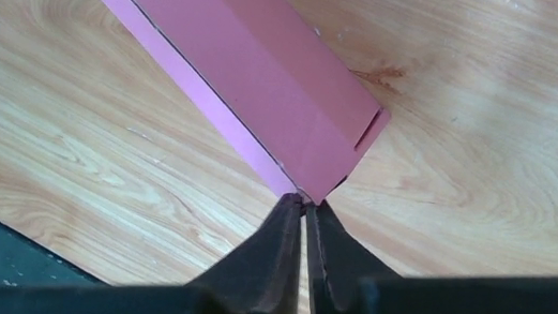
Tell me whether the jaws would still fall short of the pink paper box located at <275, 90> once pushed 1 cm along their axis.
yes
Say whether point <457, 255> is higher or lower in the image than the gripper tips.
lower
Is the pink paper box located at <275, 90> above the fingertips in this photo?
yes
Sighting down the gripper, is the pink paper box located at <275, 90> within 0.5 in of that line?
no
